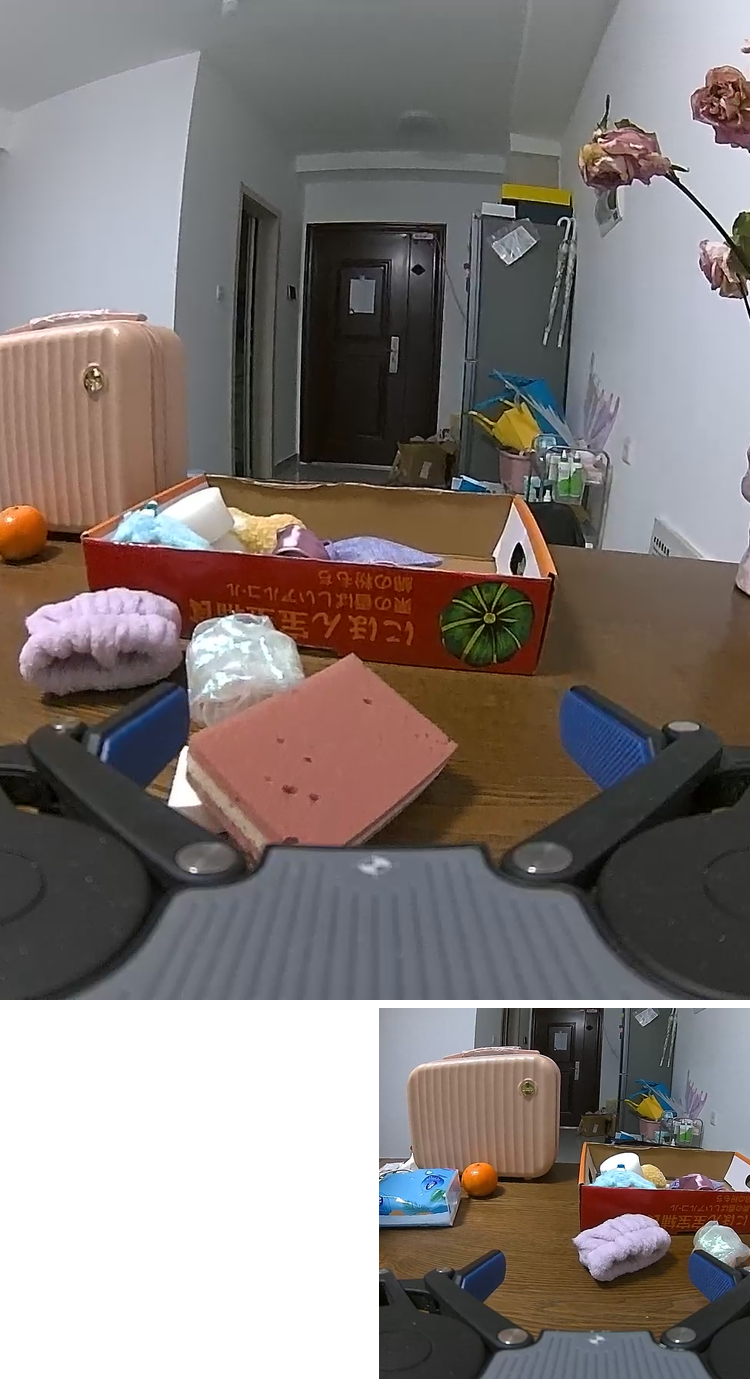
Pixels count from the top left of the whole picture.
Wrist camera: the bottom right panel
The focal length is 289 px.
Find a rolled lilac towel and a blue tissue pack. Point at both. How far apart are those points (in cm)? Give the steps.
Rolled lilac towel: at (622, 1245), depth ≈ 27.8 cm
Blue tissue pack: at (412, 1197), depth ≈ 34.1 cm
Gap across the image ≈ 28.4 cm
Depth gap = 34.1 − 27.8 = 6.3 cm
Straight-line distance = √(gap across the image² + depth gap²) = √(28.4² + 6.3²) = 29.1 cm
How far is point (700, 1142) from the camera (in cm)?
207.5
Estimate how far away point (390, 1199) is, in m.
0.33
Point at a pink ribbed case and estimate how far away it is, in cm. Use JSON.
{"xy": [483, 1114], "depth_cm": 48.2}
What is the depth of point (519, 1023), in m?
3.64
